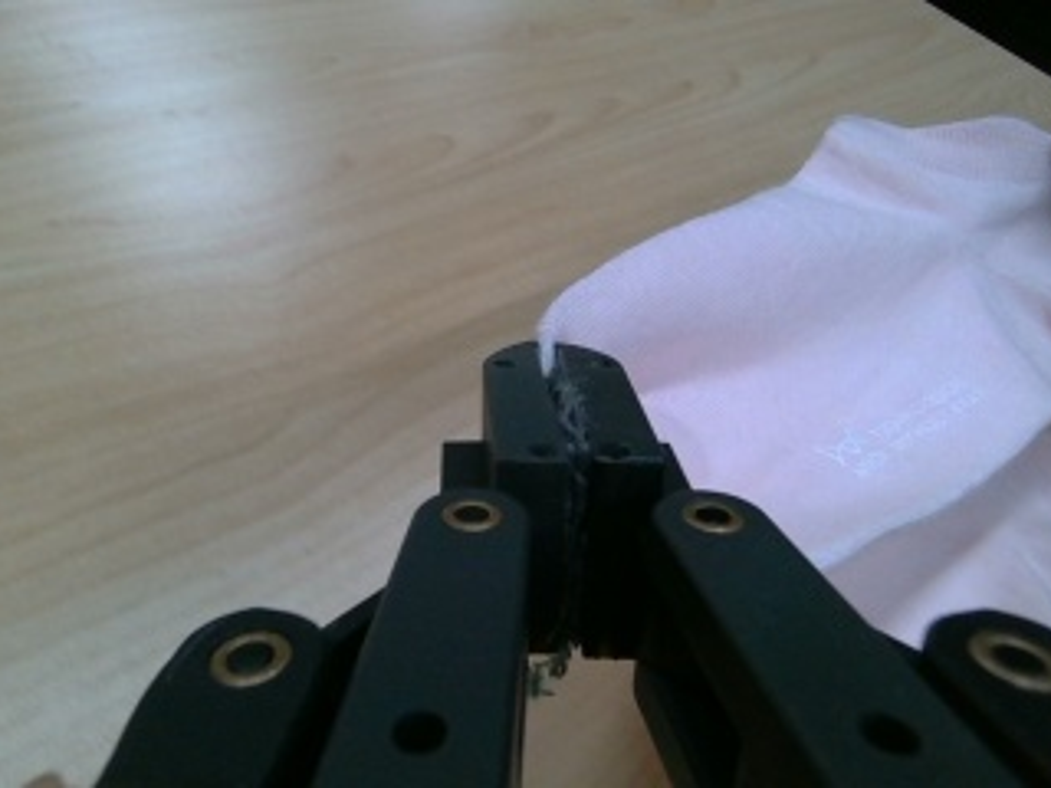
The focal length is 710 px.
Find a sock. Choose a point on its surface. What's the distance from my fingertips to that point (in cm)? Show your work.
Where the fingertips would meet: at (541, 434), depth ≈ 11.2 cm
Sock: at (855, 329), depth ≈ 14.3 cm
Ahead = object depth - fingertip depth = 14.3 - 11.2 = 3.1 cm
Right of the fingertips ≈ 6.7 cm
Down from the fingertips ≈ -1.9 cm
Total distance = √(ahead² + right² + down²) = √(3.1² + 6.7² + (-1.9)²) = 7.6 cm
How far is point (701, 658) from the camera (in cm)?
6.2
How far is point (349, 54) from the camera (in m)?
0.298
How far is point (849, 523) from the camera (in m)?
0.120
